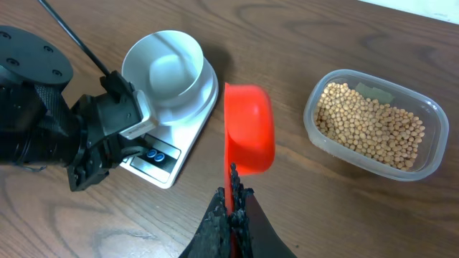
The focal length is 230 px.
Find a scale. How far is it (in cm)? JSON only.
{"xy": [156, 165], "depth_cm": 35.1}
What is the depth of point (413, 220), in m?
0.312
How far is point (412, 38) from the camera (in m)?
0.406
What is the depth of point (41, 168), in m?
0.363
